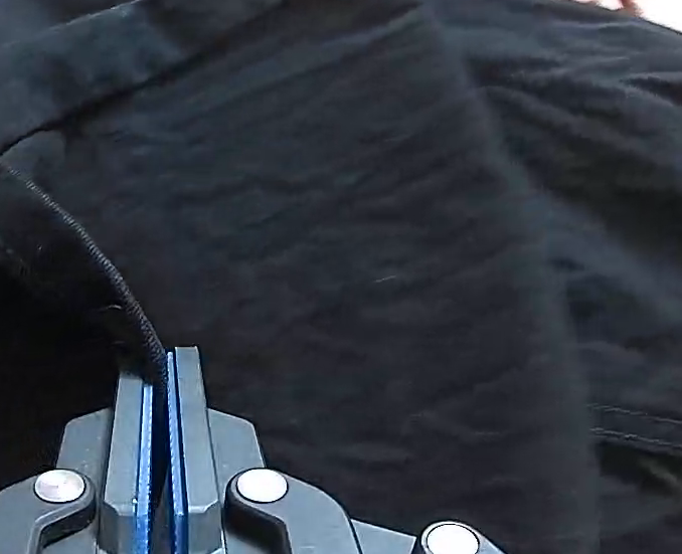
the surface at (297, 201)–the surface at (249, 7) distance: 6.6 cm
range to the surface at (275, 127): 18.2 cm
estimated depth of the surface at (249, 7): 18.7 cm
